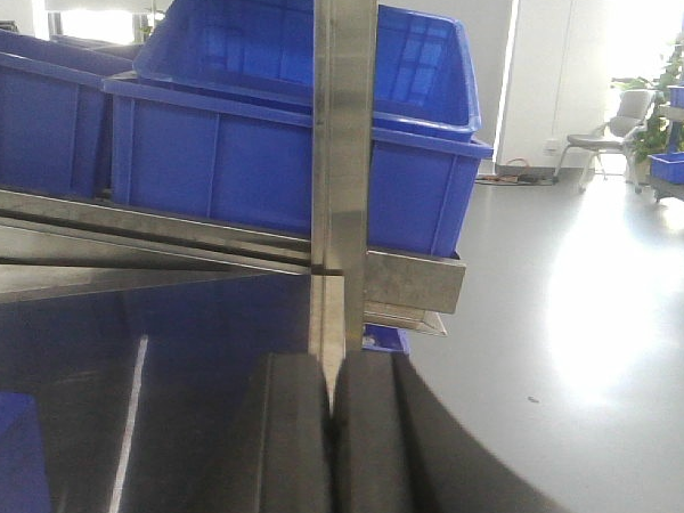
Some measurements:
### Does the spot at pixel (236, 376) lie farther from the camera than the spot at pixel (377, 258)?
Nope.

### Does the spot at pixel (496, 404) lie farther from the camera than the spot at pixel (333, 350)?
Yep.

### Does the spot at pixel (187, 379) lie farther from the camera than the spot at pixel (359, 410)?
Yep.

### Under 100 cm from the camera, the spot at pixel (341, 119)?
Yep.

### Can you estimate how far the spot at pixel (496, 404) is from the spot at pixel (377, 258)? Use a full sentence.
The actual distance between the spot at pixel (377, 258) and the spot at pixel (496, 404) is close to 130.2 cm.

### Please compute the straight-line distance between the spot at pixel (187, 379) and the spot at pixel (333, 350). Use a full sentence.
The real-world distance between the spot at pixel (187, 379) and the spot at pixel (333, 350) is approximately 12.7 cm.

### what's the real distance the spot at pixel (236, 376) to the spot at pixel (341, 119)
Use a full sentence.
The segment joining the spot at pixel (236, 376) and the spot at pixel (341, 119) has a length of 30.7 cm.

